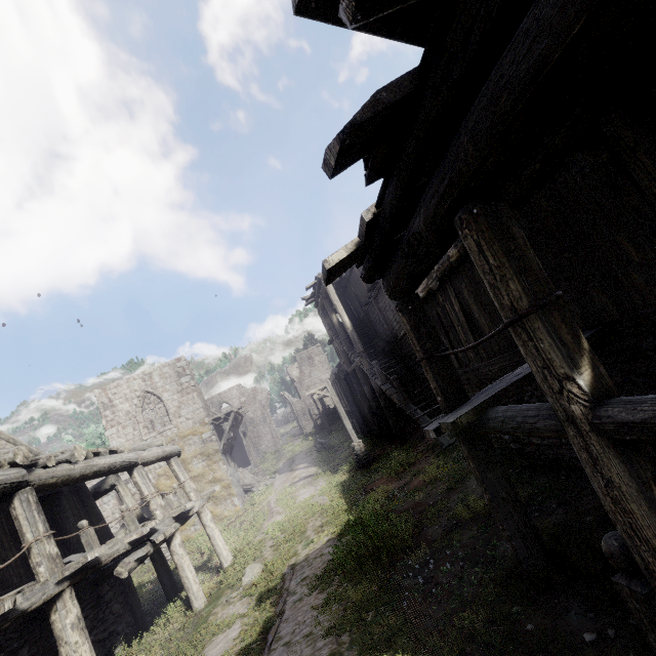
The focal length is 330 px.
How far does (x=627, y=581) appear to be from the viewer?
2.72 metres

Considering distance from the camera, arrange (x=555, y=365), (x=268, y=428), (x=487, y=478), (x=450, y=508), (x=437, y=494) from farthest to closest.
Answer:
(x=268, y=428) → (x=437, y=494) → (x=450, y=508) → (x=487, y=478) → (x=555, y=365)

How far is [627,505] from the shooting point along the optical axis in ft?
7.58

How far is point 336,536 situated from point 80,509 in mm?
8255

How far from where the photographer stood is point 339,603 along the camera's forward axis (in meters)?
5.77

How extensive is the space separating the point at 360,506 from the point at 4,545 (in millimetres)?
9056

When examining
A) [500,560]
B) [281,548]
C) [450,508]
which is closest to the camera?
[500,560]

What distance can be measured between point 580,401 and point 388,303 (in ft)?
50.0

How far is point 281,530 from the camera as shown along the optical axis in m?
12.6

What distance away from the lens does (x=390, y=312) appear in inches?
700

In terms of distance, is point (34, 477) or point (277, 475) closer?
point (34, 477)

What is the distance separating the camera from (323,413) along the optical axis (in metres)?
36.0

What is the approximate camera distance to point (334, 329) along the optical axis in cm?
2302

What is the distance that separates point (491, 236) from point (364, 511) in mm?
9024

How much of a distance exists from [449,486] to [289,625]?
491 cm

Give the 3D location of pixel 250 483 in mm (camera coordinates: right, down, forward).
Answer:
(-6042, 12124, 25609)

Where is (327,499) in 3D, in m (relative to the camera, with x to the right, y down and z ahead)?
(-0.02, 7.12, 13.60)

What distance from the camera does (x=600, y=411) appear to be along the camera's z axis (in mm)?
2312

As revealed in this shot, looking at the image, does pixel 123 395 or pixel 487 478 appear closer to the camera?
pixel 487 478

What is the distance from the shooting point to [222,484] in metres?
21.4

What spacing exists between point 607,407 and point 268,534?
1333 cm

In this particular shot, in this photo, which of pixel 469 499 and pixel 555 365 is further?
pixel 469 499

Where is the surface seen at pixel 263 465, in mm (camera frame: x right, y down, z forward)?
(-7013, 15092, 35906)
